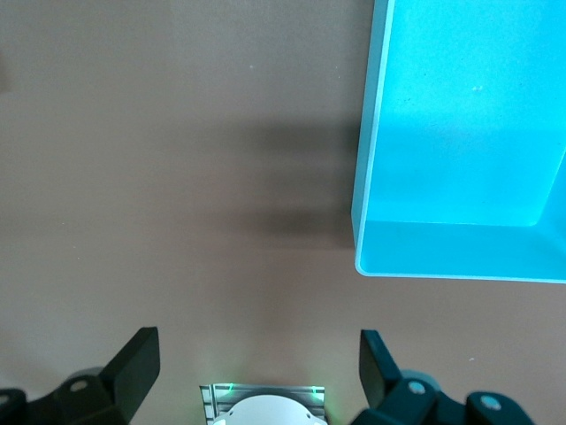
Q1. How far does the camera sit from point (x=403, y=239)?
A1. 37.0 cm

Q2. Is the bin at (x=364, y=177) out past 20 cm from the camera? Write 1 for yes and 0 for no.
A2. 1

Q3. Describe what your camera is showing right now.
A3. You are looking down at a smooth grey-brown surface with an empty bright blue bin at the upper right, and your dark gripper fingers reach in from the bottom edge on either side of a white rounded part.

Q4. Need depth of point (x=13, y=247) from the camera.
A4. 44.1 cm

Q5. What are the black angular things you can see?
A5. Your gripper's fingers

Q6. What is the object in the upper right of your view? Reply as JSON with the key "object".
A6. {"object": "bin"}

